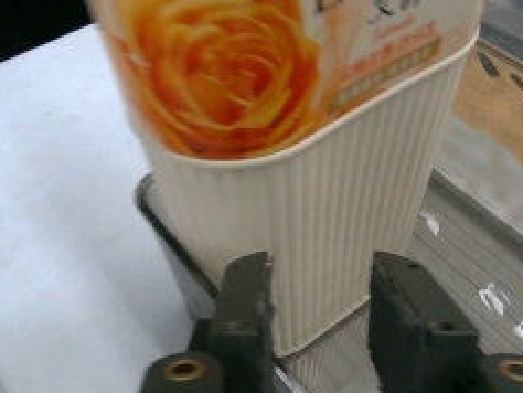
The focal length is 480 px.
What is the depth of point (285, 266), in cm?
14.2
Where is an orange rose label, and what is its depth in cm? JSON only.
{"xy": [243, 71], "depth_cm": 8.9}
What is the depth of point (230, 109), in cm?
9.4
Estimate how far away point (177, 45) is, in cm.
8.4
